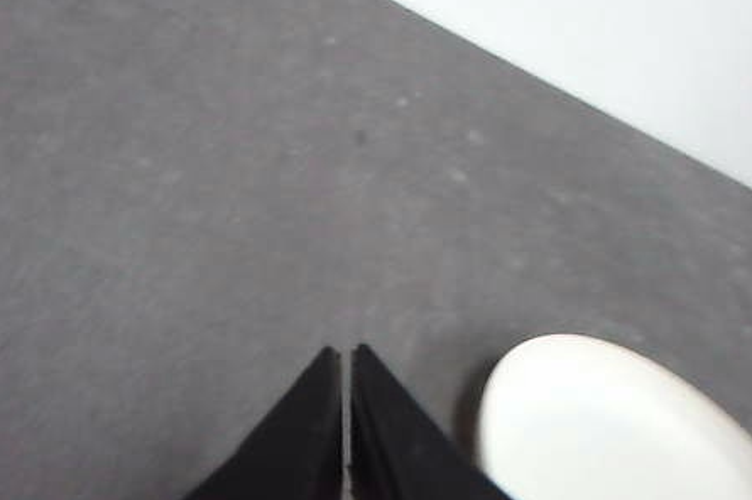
fingertip-to-white plate near (639, 470) distance (centimeters) ... 31.3
